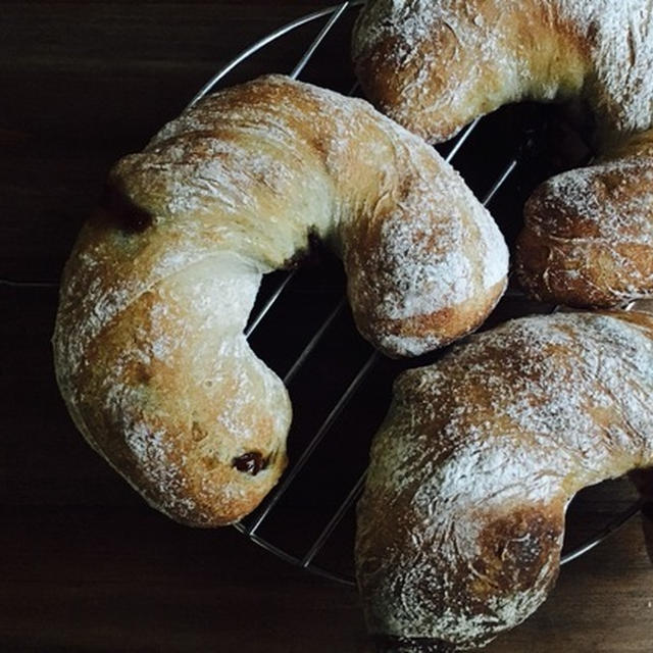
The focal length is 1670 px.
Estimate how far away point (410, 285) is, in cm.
50.6
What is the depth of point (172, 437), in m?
0.499
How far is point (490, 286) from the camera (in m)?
0.515
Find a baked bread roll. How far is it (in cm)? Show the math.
Pixel: (213, 269)
Edge pixels: (82, 432), (415, 138)
Size in the image = sqrt((415 - 82)^2 + (432 - 138)^2) = 444 px
Actual size: about 13.5 cm
Distance from the camera = focal length * actual size / size in the image = 1670 * 13.5 / 444 = 50.8 cm
